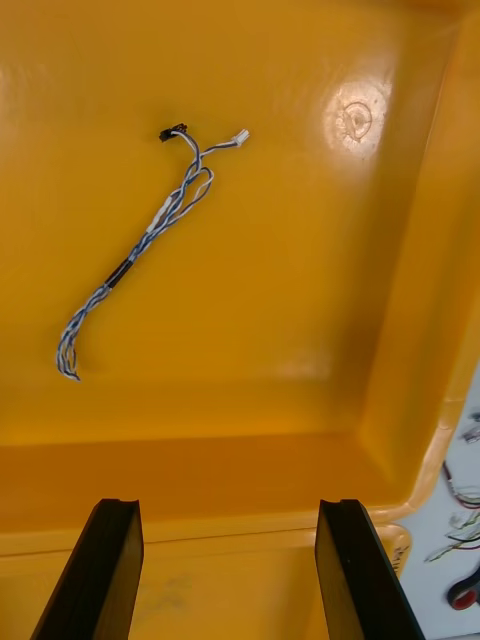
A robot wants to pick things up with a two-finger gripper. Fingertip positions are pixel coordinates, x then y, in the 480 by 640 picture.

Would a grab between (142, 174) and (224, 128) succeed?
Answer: Yes

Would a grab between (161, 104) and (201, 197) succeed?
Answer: No

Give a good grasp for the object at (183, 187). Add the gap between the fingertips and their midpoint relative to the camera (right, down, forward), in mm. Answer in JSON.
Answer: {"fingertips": [[143, 167], [221, 140]], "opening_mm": 43, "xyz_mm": [-26, -87, 206]}

